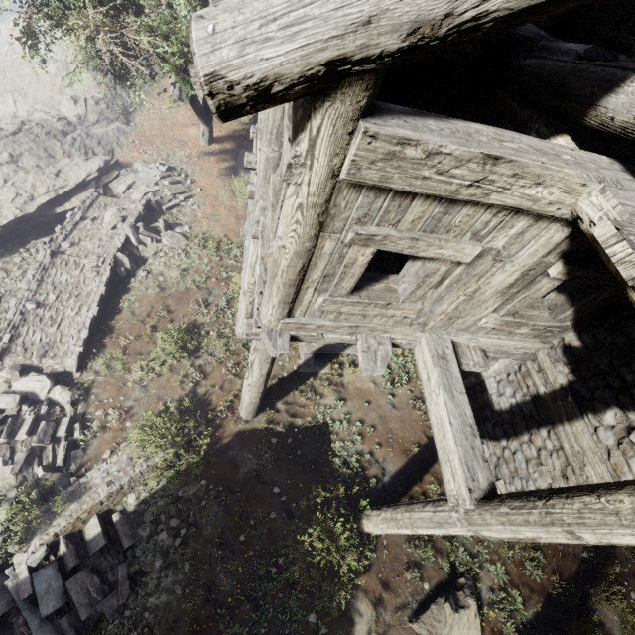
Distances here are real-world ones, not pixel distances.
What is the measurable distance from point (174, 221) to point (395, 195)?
11519 mm

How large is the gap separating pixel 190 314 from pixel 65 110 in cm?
1327

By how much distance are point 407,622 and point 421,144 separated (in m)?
7.77

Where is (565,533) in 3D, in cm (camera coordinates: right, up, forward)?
(214, -186, 274)

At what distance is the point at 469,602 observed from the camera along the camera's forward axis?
18.9ft

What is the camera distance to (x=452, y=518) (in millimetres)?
3902

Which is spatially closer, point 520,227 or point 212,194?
point 520,227

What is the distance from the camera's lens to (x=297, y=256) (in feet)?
10.5

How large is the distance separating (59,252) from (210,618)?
34.2ft

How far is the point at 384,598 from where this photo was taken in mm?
5988

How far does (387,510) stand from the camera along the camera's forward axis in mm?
5520

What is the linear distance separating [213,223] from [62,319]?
595cm

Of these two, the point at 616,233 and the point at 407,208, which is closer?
the point at 616,233

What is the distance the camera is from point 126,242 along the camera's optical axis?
10656 millimetres

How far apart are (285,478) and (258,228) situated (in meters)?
5.28

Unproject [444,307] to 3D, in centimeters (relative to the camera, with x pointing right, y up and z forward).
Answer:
(171, 14, 427)

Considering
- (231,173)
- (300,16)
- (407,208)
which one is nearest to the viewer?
(300,16)

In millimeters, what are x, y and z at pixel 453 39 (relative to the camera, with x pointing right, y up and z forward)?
(734, 1498, 1709)

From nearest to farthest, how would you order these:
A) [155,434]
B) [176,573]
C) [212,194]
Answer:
[176,573] < [155,434] < [212,194]

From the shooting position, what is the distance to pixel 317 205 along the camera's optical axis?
2.66 meters

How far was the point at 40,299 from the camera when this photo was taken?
8859 millimetres

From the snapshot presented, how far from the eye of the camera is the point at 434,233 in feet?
10.2

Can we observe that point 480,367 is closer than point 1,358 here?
Yes
